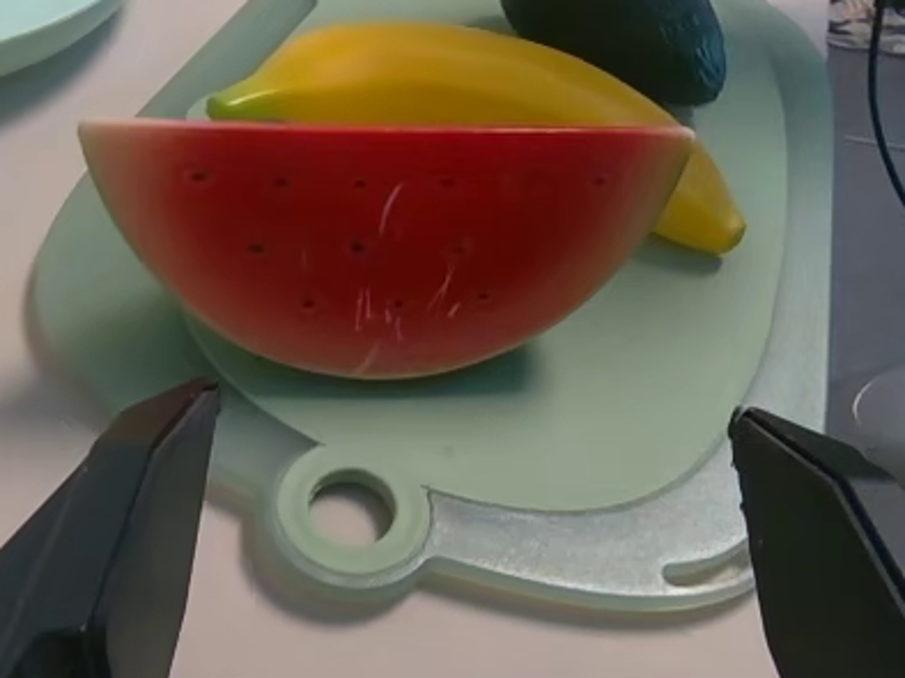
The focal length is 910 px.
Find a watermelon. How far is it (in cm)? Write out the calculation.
Pixel: (345, 249)
Opposite edges: (132, 247), (631, 254)
Size in the image = √((631 − 132)² + (254 − 247)²) = 499 px
Real size ≈ 11.5 cm
Depth = focal length × real size / size in the image = 910 × 11.5 / 499 = 21.0 cm
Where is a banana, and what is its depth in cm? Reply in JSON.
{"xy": [361, 74], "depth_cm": 27.7}
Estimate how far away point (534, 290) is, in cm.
21.3
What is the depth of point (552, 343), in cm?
24.9
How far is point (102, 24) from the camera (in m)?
0.315
